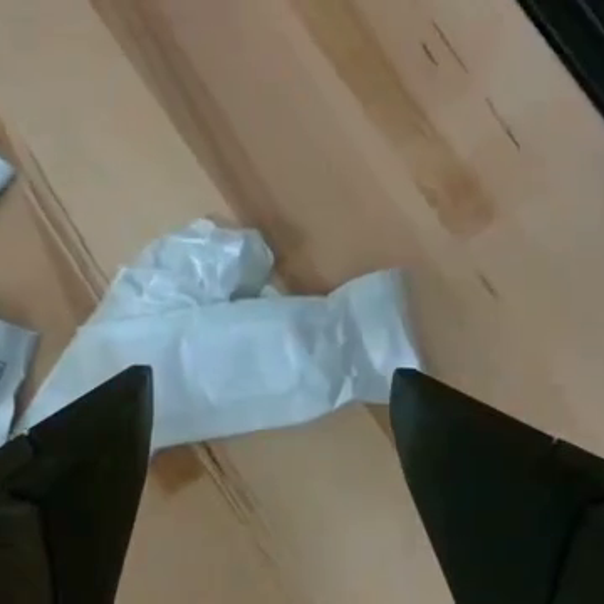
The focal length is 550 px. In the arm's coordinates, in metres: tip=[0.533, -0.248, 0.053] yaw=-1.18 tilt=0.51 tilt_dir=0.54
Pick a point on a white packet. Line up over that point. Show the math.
White packet: pixel (245, 356)
Spot straight below the gripper: (282, 400)
Gap right in the picture ~ -0.010 m
Gap up in the picture ~ 0.010 m
Picture right, in the arm's axes = (cos(yaw), sin(yaw)) = (cos(-1.18), sin(-1.18)) = (0.381, -0.925)
Picture up, in the arm's axes = (-sin(yaw), cos(yaw)) = (0.925, 0.381)
Move = gap right * picture right + gap up * picture up = -0.010 * (0.381, -0.925) + 0.010 * (0.925, 0.381) = (0.005, 0.013) m
New position = tip + move = (0.533, -0.248) + (0.005, 0.013) = (0.538, -0.235) m
Length of the move = sqrt(0.005**2 + 0.013**2) = 0.014 m
Already lined up (within 0.02 m)? 0.014 < 0.02, so yes
